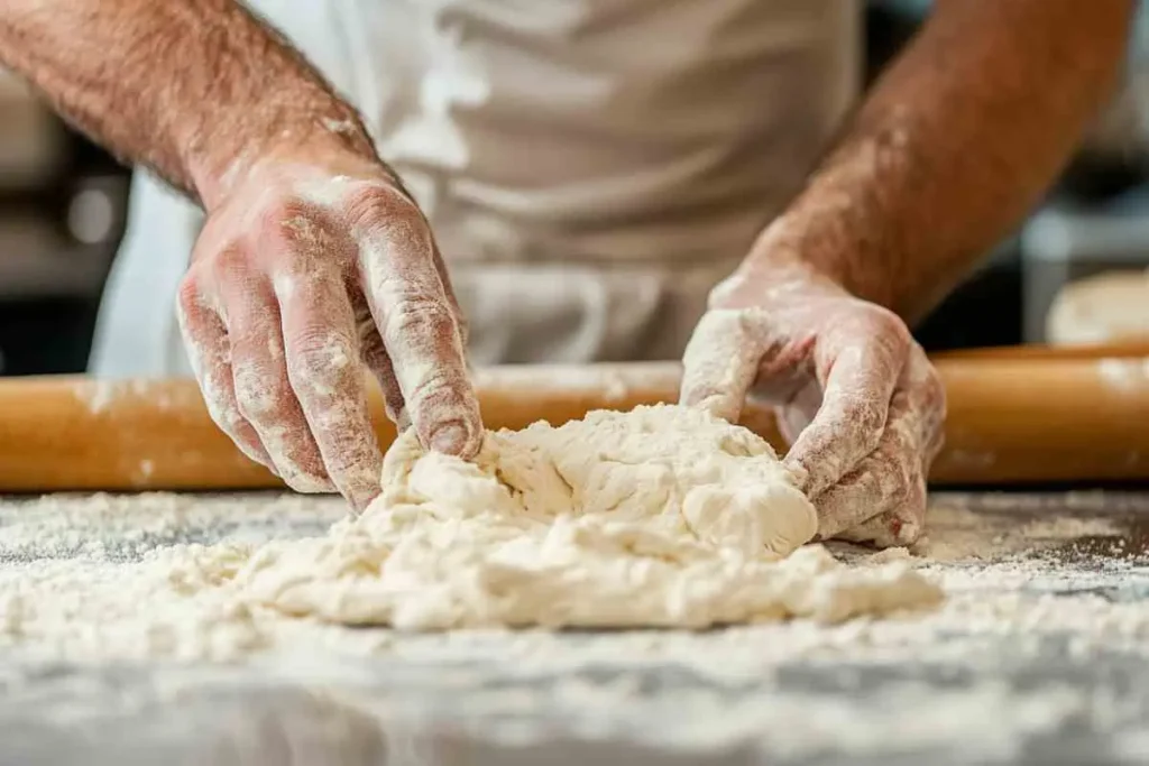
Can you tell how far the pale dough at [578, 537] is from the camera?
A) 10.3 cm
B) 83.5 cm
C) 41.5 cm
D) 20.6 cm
B
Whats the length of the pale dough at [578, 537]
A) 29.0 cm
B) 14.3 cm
A
